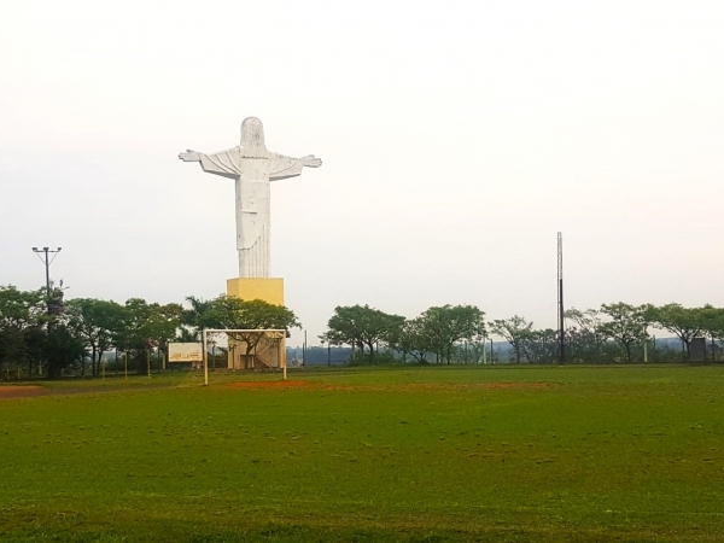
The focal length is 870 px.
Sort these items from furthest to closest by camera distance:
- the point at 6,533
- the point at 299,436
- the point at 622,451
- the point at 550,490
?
the point at 299,436 > the point at 622,451 > the point at 550,490 > the point at 6,533

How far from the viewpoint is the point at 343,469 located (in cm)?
1510

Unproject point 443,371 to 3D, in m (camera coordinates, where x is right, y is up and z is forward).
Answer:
(6.18, -7.56, 66.36)

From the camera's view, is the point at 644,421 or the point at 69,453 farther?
the point at 644,421

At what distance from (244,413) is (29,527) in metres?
16.5

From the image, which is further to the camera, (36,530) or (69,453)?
(69,453)

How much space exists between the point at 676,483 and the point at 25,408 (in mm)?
24946

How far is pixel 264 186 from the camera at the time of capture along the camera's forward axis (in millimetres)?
79182

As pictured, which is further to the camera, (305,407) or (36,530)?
(305,407)

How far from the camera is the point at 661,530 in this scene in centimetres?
1018

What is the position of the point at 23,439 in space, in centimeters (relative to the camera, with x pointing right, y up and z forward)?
(-799, -397, 2047)

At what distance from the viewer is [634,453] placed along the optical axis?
53.9 feet

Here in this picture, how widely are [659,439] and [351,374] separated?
44339 mm

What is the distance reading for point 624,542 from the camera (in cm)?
956

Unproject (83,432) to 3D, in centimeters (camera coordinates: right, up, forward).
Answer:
(-703, -407, 2192)

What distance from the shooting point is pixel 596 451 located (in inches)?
657

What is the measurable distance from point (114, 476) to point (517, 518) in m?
7.26

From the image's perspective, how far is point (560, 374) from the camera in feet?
174

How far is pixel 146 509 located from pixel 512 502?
495cm

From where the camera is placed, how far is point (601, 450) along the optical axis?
55.2 feet

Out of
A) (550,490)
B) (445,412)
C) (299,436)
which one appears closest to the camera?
(550,490)

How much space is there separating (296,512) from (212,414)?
16.0 meters

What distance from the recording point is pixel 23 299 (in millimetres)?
71004
